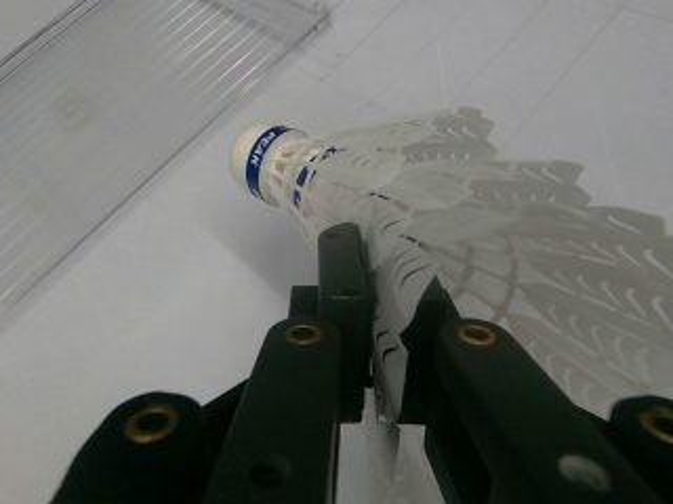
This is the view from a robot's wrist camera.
- Depth estimate for the spot at pixel <148, 24>, please. Report lengths in m.
- The spot at pixel <148, 24> sits 0.264 meters from the camera.
- Depth estimate for the spot at pixel <106, 34>, please. Report lengths in m.
- The spot at pixel <106, 34> sits 0.267 meters from the camera.
- Depth estimate for the spot at pixel <95, 175>, please. Report lengths in m.
- The spot at pixel <95, 175> sits 0.216 meters from the camera.
- Depth estimate for the spot at pixel <148, 158>, please. Report lengths in m.
- The spot at pixel <148, 158> sits 0.215 meters from the camera.
- Depth estimate for the spot at pixel <123, 290>, please. Report lengths in m.
- The spot at pixel <123, 290> sits 0.185 meters from the camera.
- Depth estimate for the spot at pixel <497, 87>, please. Report lengths in m.
- The spot at pixel <497, 87> sits 0.197 meters from the camera.
